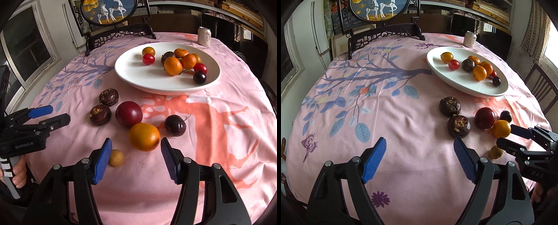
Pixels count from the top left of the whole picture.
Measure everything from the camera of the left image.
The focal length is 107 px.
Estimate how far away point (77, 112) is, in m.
0.207
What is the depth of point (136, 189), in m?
0.105
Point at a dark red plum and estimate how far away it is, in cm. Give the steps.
Location: (129, 114)
Edges: (117, 120), (140, 107)
Size in the image = sqrt((140 - 117)^2 + (120 - 107)^2) = 26 px
Real size: about 3.8 cm
Distance from the camera = focal length * real size / size in the image = 107 * 3.8 / 26 = 15.6 cm
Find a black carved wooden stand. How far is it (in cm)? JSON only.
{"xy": [116, 30], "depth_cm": 44.8}
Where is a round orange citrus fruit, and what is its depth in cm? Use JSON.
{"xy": [144, 136], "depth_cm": 12.1}
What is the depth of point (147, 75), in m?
0.228
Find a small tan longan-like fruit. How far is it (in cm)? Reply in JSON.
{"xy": [116, 158], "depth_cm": 12.0}
